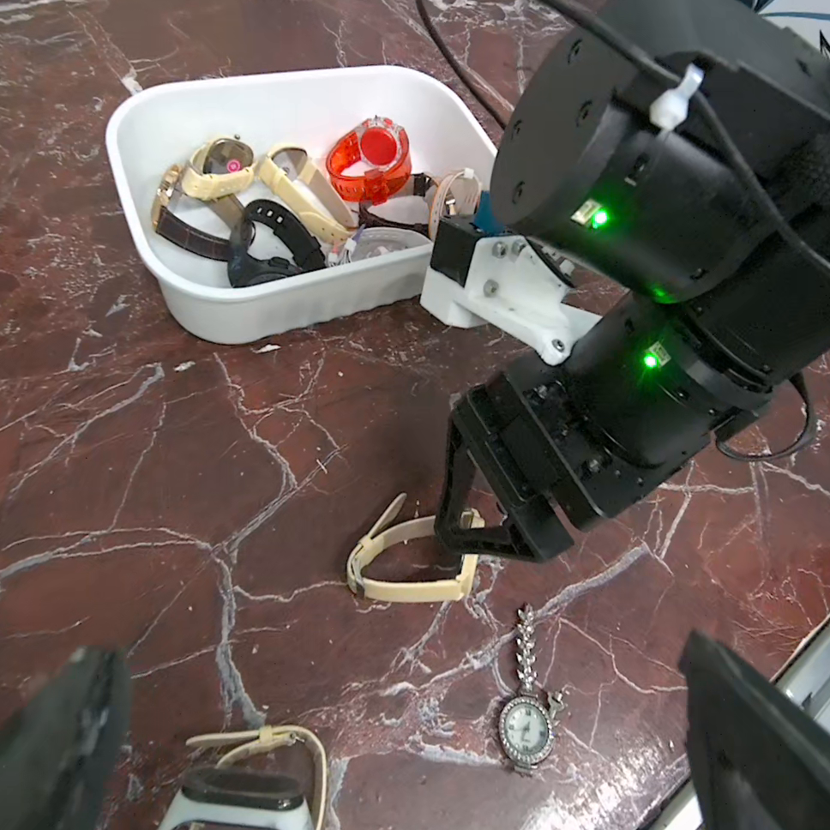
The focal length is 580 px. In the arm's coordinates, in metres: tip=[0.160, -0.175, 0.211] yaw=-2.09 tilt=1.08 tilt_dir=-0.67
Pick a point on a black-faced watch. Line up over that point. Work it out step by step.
Black-faced watch: at (239, 795)
Where the gripper would land: (289, 723)
Gap right in the image ≈ -0.018 m
Gap up in the image ≈ -0.022 m
Image right, in the arm's axes = (cos(yaw), sin(yaw)) = (cos(-2.09), sin(-2.09)) = (-0.496, -0.868)
Image up, in the arm's axes = (-sin(yaw), cos(yaw)) = (0.868, -0.496)
Move = gap right · image right + gap up · image up = -0.018 · (-0.496, -0.868) + (-0.022) · (0.868, -0.496) = (-0.010, 0.027) m
New position = tip + move = (0.160, -0.175) + (-0.010, 0.027) = (0.150, -0.148) m
Distance to move = √((-0.010)² + 0.027²) = 0.029 m
Lined up already (within 0.02 m)? 0.029 ≥ 0.02, so no
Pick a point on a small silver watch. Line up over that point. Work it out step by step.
Small silver watch: at (522, 726)
Where the gripper would land: (289, 723)
Gap right in the image ≈ 0.111 m
Gap up in the image ≈ 0.000 m
Image right, in the arm's axes = (cos(yaw), sin(yaw)) = (cos(-2.09), sin(-2.09)) = (-0.496, -0.868)
Image up, in the arm's axes = (-sin(yaw), cos(yaw)) = (0.868, -0.496)
Move = gap right · image right + gap up · image up = 0.111 · (-0.496, -0.868) + 0.000 · (0.868, -0.496) = (-0.055, -0.096) m
New position = tip + move = (0.160, -0.175) + (-0.055, -0.096) = (0.105, -0.271) m
Distance to move = √((-0.055)² + (-0.096)²) = 0.111 m
Lined up already (within 0.02 m)? 0.111 ≥ 0.02, so no
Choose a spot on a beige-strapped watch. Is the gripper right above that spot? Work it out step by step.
Beige-strapped watch: at (406, 572)
Where the gripper would land: (289, 723)
Gap right in the image ≈ 0.057 m
Gap up in the image ≈ 0.066 m
Image right, in the arm's axes = (cos(yaw), sin(yaw)) = (cos(-2.09), sin(-2.09)) = (-0.496, -0.868)
Image up, in the arm's axes = (-sin(yaw), cos(yaw)) = (0.868, -0.496)
Move = gap right · image right + gap up · image up = 0.057 · (-0.496, -0.868) + 0.066 · (0.868, -0.496) = (0.029, -0.082) m
New position = tip + move = (0.160, -0.175) + (0.029, -0.082) = (0.189, -0.257) m
Distance to move = √(0.029² + (-0.082)²) = 0.087 m
Lined up (within 0.02 m)? 0.087 ≥ 0.02, so no
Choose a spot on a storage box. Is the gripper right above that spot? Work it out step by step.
Storage box: at (278, 310)
Where the gripper would land: (289, 723)
Gap right in the image ≈ -0.029 m
Gap up in the image ≈ 0.185 m
Image right, in the arm's axes = (cos(yaw), sin(yaw)) = (cos(-2.09), sin(-2.09)) = (-0.496, -0.868)
Image up, in the arm's axes = (-sin(yaw), cos(yaw)) = (0.868, -0.496)
Move = gap right · image right + gap up · image up = -0.029 · (-0.496, -0.868) + 0.185 · (0.868, -0.496) = (0.175, -0.067) m
New position = tip + move = (0.160, -0.175) + (0.175, -0.067) = (0.335, -0.242) m
Distance to move = √(0.175² + (-0.067)²) = 0.187 m
Lined up (within 0.02 m)? 0.187 ≥ 0.02, so no
